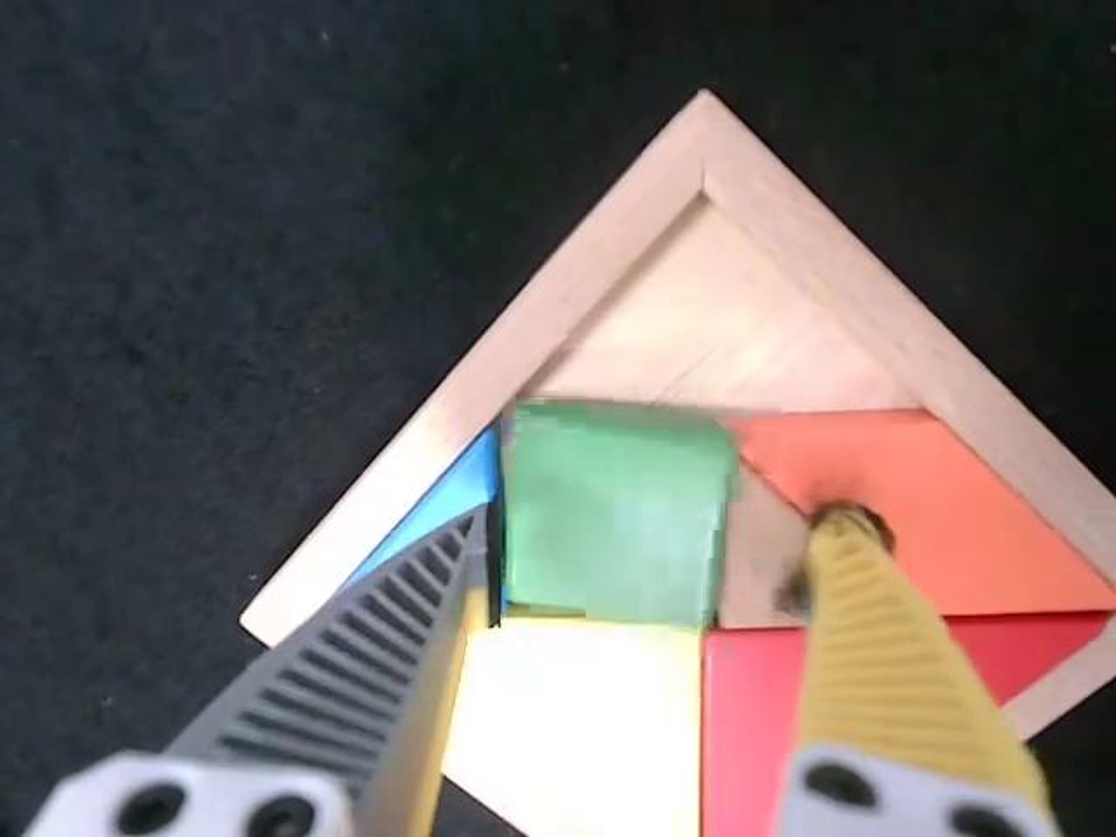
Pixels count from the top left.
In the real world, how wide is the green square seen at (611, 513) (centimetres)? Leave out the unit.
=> 3.5
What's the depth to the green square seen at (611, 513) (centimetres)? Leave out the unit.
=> 12.8
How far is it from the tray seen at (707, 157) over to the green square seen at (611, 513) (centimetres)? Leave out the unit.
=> 5.6
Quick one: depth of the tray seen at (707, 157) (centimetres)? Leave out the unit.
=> 11.0
